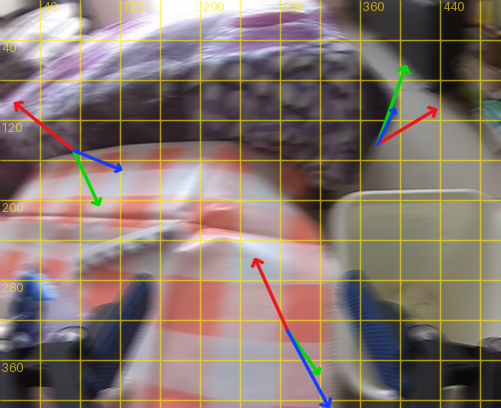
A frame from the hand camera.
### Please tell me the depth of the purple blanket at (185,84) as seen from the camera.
~43.3 cm.

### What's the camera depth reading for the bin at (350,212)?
~30.8 cm.

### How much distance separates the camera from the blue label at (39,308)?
~21.5 cm.

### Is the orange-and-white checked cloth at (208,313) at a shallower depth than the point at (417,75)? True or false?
True.

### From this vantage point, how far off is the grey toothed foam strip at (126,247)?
~29.4 cm.

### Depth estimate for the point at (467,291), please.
~30.2 cm.

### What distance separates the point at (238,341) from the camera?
~22.6 cm.

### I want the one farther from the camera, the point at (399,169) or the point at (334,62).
The point at (399,169).

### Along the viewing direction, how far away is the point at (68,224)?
~34.6 cm.

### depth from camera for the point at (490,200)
~26.1 cm.

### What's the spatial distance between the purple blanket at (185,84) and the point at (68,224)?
~29.0 cm.

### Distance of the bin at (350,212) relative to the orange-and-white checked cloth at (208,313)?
~18.9 cm.

